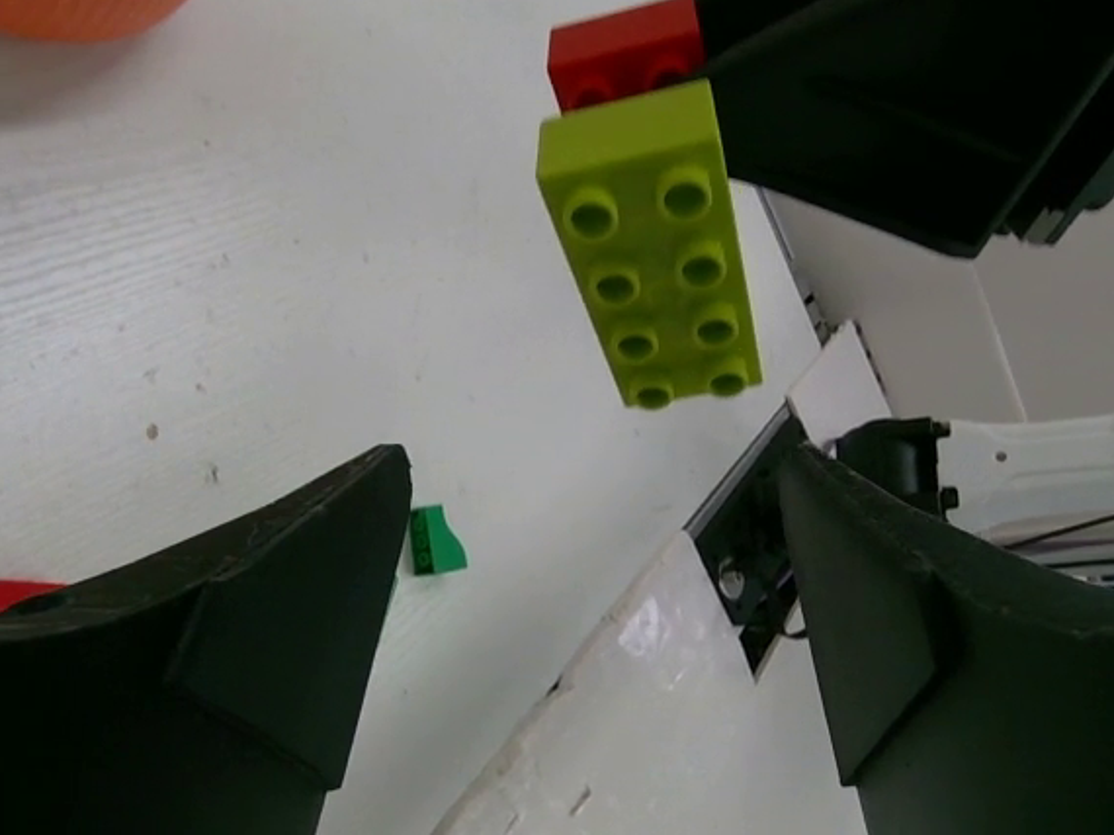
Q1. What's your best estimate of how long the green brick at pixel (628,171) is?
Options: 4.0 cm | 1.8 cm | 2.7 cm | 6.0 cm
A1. 6.0 cm

